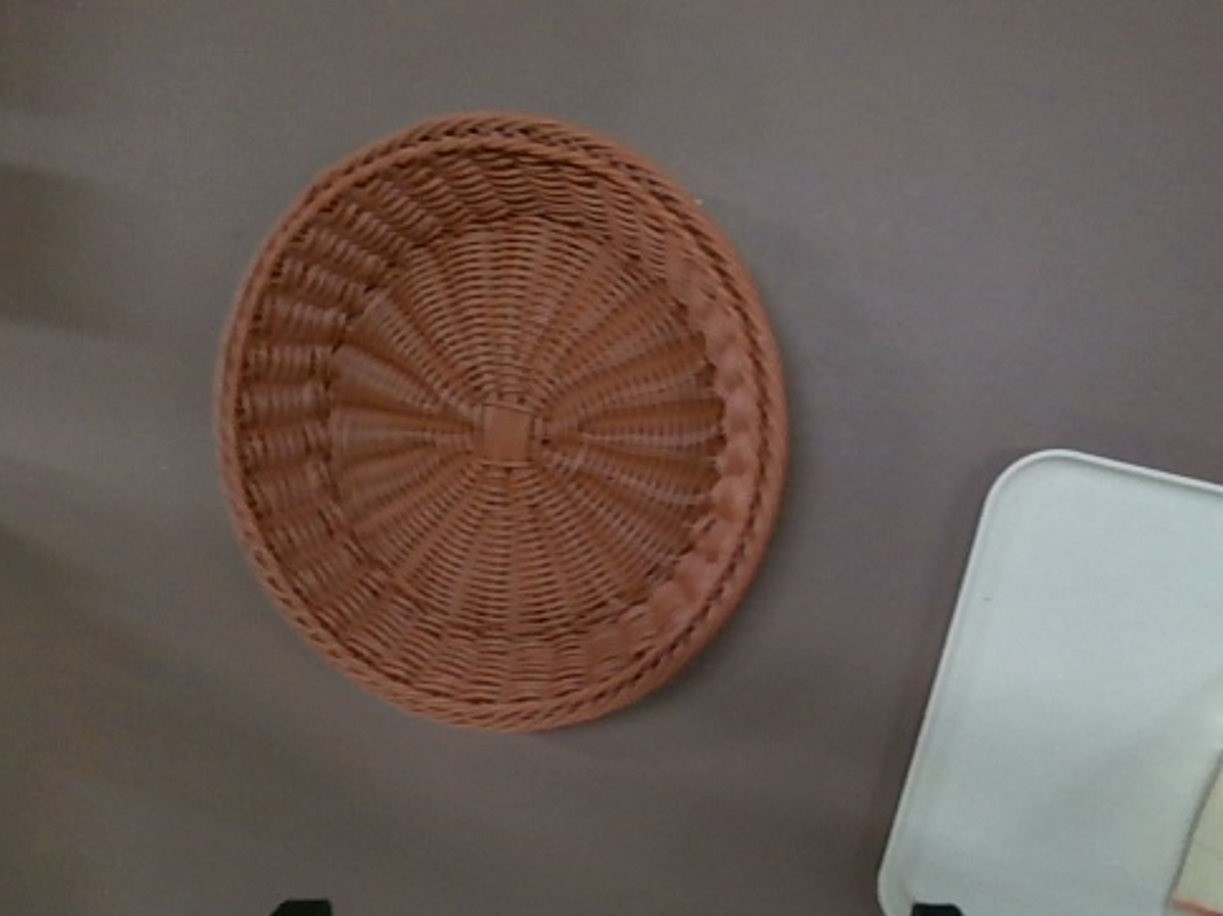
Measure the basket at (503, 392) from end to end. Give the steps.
True size ≈ 29.0 cm
Endpoints: (469, 726), (536, 119)
Apparent size = √((536 − 469)² + (726 − 119)²) = 611 px
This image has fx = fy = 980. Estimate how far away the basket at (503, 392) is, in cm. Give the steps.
Depth = focal length × true size / apparent size = 980 × 29.0 / 611 = 46.5 cm
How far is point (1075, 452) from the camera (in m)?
0.467
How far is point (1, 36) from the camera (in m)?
0.546
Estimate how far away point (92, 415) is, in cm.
57.1
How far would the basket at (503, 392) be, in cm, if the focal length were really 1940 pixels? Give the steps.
Depth = focal length × true size / apparent size = 1940 × 29.0 / 611 = 92.1 cm
